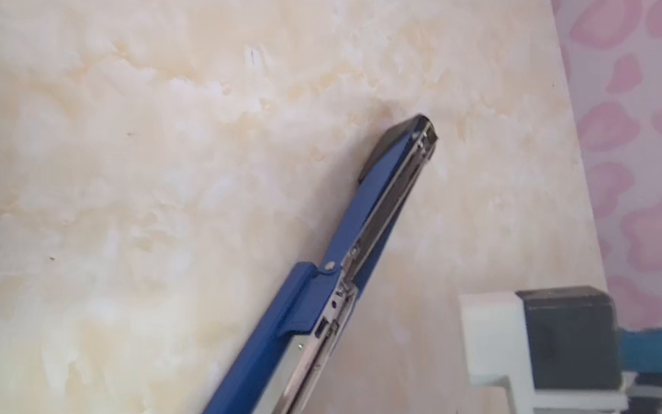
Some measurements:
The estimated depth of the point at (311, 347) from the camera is 237 millimetres.
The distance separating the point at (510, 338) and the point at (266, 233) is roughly 128 millimetres.
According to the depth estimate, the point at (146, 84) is 230 millimetres from the camera.
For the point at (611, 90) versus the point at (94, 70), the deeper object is the point at (611, 90).
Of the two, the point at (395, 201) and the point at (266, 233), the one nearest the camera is the point at (266, 233).
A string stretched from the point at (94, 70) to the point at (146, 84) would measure 28 millimetres.
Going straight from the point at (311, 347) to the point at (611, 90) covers 572 millimetres.
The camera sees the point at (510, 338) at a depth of 190 millimetres.
